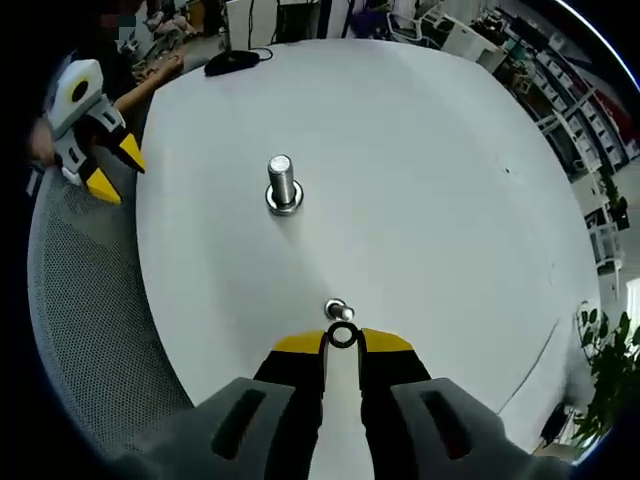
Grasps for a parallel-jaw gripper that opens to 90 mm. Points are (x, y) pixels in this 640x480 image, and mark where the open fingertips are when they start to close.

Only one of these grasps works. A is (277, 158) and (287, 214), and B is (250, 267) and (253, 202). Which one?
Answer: A

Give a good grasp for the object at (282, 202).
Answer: [[248, 182], [318, 179]]

